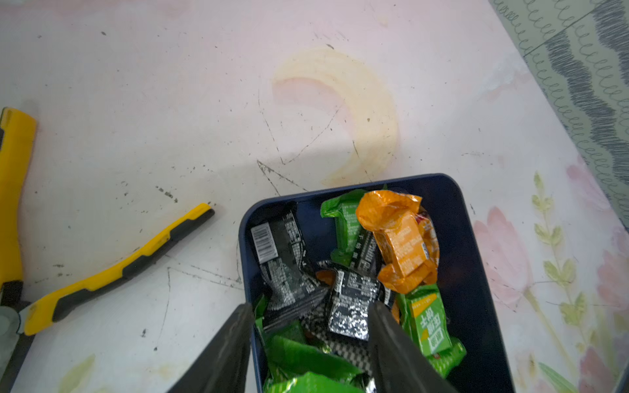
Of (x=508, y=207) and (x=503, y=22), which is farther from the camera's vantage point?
(x=503, y=22)

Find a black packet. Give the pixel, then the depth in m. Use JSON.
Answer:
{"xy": [350, 313], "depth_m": 0.160}

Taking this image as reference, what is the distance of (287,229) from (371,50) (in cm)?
23.1

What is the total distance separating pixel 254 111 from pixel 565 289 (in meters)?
0.43

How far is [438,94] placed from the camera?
286mm

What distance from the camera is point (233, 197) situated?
7.65 inches

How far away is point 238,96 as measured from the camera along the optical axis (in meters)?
0.21

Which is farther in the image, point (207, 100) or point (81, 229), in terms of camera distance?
point (207, 100)

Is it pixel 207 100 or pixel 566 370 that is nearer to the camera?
pixel 207 100

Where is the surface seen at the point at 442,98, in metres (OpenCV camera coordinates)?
(0.173, -0.114, 0.287)

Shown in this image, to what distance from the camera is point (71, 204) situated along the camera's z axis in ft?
0.54

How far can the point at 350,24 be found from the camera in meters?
0.27

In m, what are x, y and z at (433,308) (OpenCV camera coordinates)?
(0.104, 0.093, 0.186)

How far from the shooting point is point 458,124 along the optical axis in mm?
286

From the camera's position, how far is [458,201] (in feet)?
0.63

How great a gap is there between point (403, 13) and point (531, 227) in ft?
1.03

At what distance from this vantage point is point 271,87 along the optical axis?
0.734 ft

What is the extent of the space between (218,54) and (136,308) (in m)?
0.22

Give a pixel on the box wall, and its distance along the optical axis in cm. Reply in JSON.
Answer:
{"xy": [473, 272], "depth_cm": 18.9}
